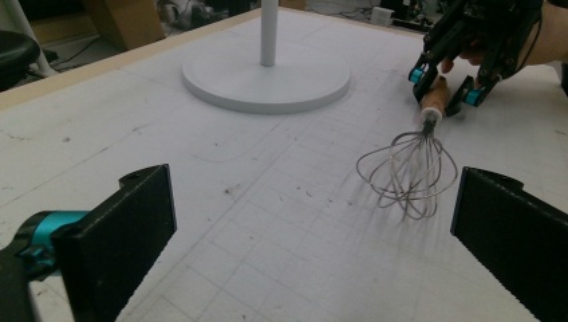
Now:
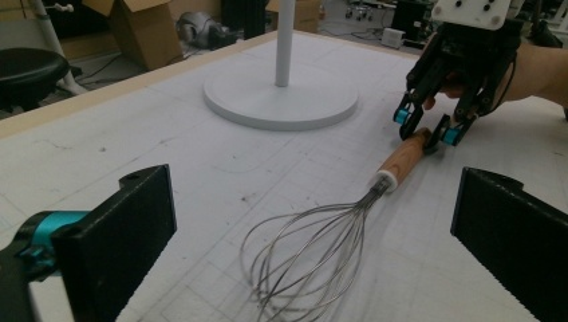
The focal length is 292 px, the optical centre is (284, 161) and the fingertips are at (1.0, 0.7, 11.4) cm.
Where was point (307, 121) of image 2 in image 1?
[296, 103]
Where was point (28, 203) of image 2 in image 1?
out of view
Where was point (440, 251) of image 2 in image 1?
[446, 243]
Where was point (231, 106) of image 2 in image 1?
[212, 88]
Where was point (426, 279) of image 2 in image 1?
[431, 276]
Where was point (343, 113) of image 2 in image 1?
[335, 93]
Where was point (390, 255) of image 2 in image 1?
[391, 250]
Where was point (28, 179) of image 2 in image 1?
out of view
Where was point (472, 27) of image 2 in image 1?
out of view
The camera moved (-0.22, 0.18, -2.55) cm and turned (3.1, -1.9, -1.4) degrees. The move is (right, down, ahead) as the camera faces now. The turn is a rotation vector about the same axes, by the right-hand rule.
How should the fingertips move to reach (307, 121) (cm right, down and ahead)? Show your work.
In image 1: (296, 103)
Lens distortion: small
Without the rotation = (296, 103) rotated by (-3.1, 1.9, 1.4) degrees = (307, 120)
Shift in y = 120 − 121 = -1 px, too small to triangulate
Estimated depth ≈ 32.5 cm
Right of the camera = (x − centre x) × depth ÷ focal length = (307 − 284) × 32.5 ÷ 292 = 2.6 cm
Down from the camera = (y − centre y) × depth ÷ focal length = (121 − 161) × 32.5 ÷ 292 = -4.5 cm
From the fingertips = (right, down, depth) − fingertips = (2.6, -4.5, 32.5) − (1.0, 0.7, 11.4) = (1.6, -5.2, 21.1) cm
Would closing now pinch that exact spot? no
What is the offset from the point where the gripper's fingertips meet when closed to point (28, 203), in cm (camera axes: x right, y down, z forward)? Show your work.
In image 1: out of view, so can't triangulate
Estimated depth ≈ 22.0 cm
Right of the camera ≈ -19.5 cm
Down from the camera ≈ 3.2 cm
From the fingertips = (right, down, depth) − fingertips = (-19.5, 3.2, 22.0) − (1.0, 0.7, 11.4) = (-20.5, 2.5, 10.6) cm
Would closing now pinch that exact spot? no
